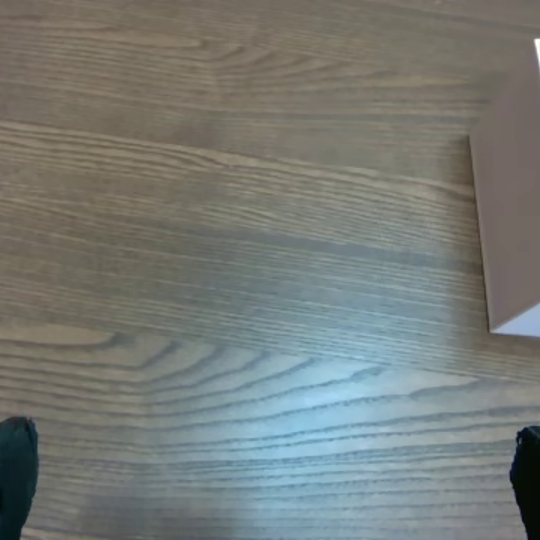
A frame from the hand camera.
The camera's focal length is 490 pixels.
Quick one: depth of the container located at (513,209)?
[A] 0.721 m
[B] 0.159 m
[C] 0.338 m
C

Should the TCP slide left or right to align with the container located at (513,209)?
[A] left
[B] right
B

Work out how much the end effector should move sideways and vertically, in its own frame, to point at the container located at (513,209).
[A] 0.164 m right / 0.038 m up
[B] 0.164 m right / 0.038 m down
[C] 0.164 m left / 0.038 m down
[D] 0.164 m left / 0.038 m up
B

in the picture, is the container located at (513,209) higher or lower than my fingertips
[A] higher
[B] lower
A

